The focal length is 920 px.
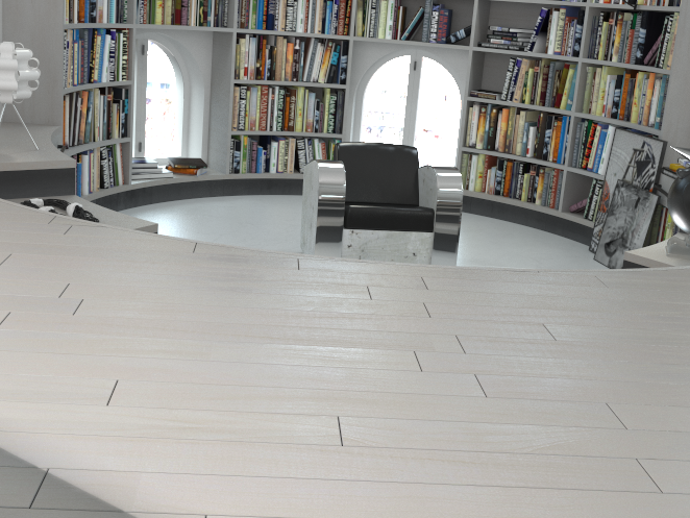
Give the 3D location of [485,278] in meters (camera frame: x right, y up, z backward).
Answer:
(0.45, -0.06, -3.00)

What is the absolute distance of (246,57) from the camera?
6.97 m

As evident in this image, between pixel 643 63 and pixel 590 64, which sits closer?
pixel 643 63

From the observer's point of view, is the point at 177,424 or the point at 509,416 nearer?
the point at 177,424

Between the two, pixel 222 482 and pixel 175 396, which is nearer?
pixel 222 482

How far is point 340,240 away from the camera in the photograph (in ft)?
16.7

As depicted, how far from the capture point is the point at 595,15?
6391mm

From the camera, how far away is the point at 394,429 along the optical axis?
189 cm

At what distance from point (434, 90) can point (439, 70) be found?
0.70 metres

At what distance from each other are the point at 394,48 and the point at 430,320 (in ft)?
17.3

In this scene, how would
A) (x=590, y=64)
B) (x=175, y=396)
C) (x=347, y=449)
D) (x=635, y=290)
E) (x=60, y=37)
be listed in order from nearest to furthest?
(x=347, y=449) → (x=175, y=396) → (x=635, y=290) → (x=60, y=37) → (x=590, y=64)

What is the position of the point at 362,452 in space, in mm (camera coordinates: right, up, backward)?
(33, -369, -1782)

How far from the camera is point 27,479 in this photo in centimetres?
159

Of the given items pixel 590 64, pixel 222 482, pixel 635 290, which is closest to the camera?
pixel 222 482

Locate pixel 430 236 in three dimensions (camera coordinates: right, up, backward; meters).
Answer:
(0.48, 0.13, -5.19)

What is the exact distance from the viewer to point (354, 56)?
7503 mm

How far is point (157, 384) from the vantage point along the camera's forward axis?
2.01 m

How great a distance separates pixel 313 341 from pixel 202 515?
33.3 inches

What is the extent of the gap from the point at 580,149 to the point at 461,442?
5.07 meters

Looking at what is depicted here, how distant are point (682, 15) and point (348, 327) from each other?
158 inches

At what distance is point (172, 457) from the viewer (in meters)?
1.70

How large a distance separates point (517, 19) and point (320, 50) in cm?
154

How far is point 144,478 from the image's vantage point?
162 cm
